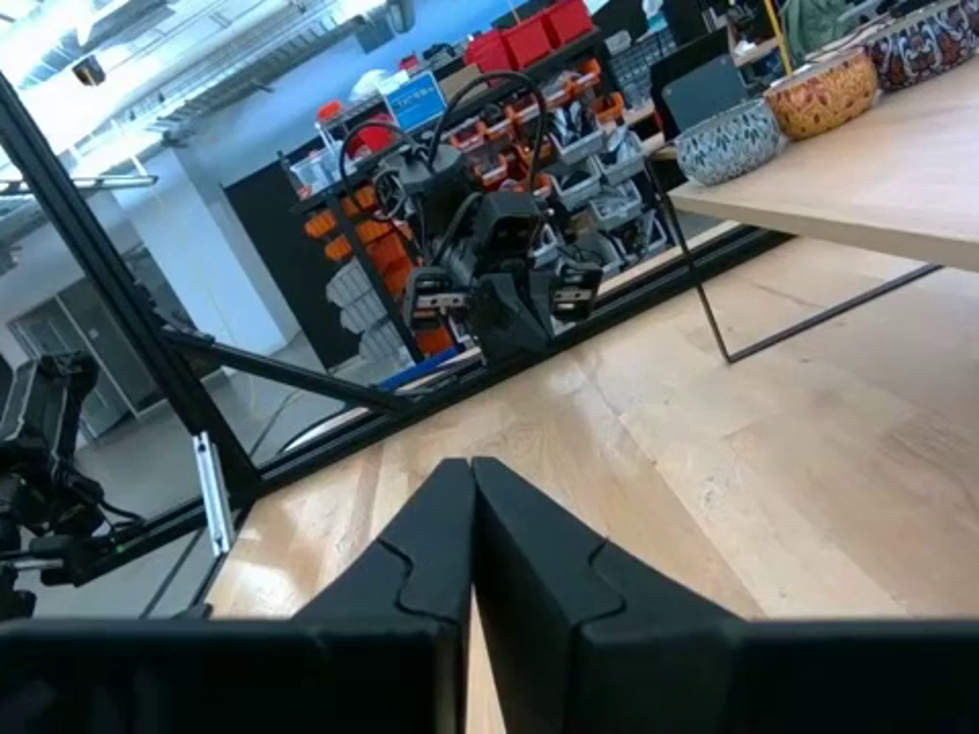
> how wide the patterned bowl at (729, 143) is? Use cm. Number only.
4.1
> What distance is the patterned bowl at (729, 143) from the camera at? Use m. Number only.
0.419
